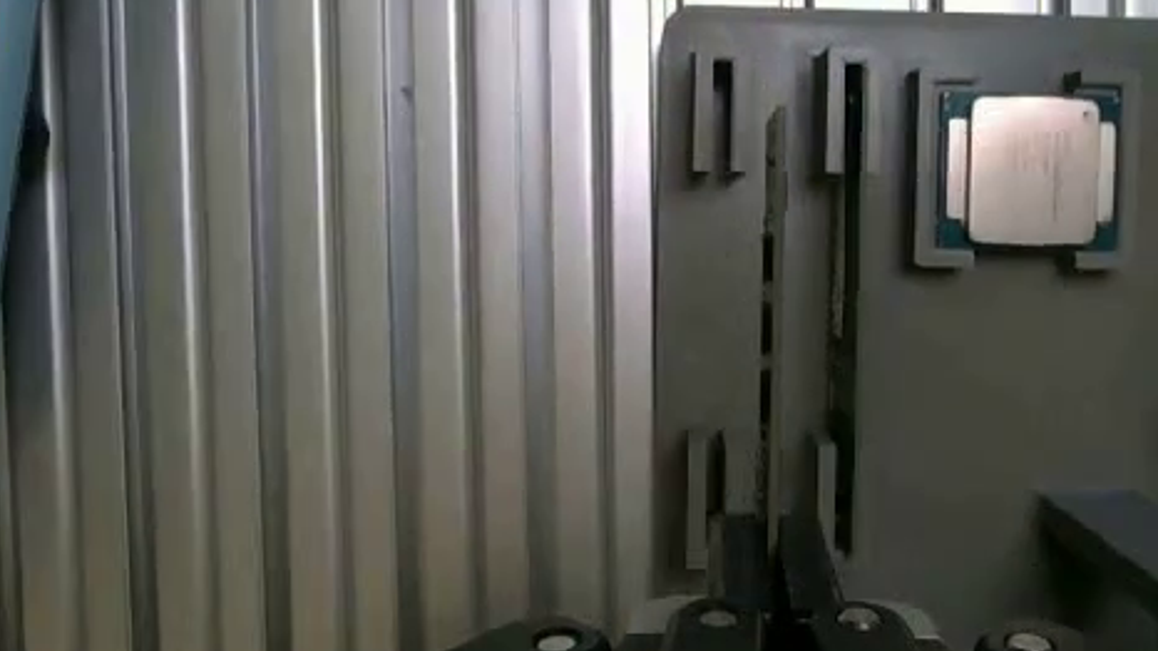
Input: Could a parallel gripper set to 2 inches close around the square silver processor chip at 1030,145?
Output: Yes.
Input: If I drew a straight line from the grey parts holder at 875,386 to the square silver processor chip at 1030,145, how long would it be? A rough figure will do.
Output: 3 inches.
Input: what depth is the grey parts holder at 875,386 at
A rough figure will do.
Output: 11 inches.
